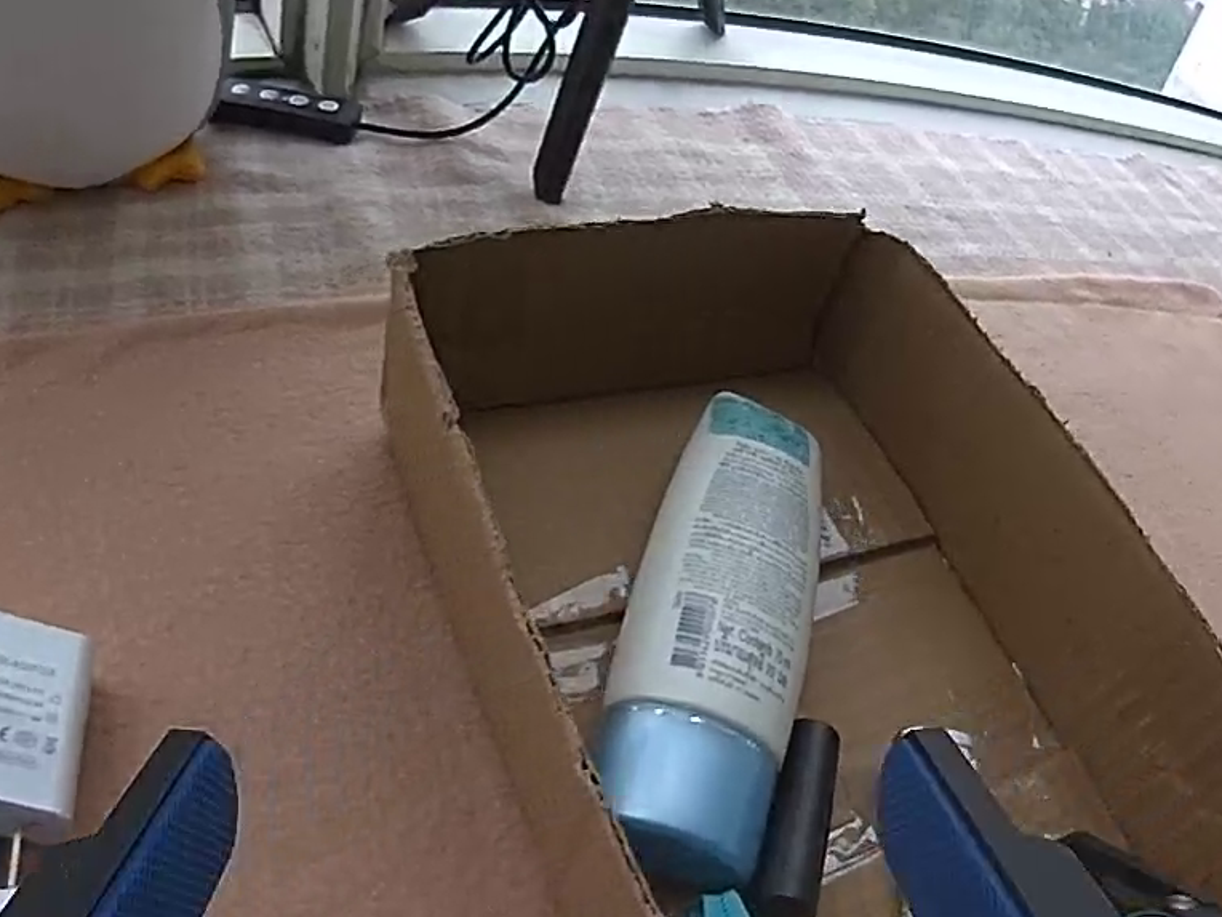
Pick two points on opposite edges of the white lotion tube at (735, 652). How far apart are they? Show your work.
Physical size ≈ 4.5 cm
Edge pixels: (620, 624), (804, 669)
Size in the image = √((804 − 620)² + (669 − 624)²) = 189 px
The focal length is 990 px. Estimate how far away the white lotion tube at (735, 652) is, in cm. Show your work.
Depth = focal length × physical size / size in the image = 990 × 4.5 / 189 = 23.6 cm
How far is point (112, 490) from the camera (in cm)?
25.3
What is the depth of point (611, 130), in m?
0.440
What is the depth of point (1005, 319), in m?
0.399
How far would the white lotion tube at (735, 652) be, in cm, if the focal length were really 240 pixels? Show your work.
Depth = focal length × physical size / size in the image = 240 × 4.5 / 189 = 5.7 cm
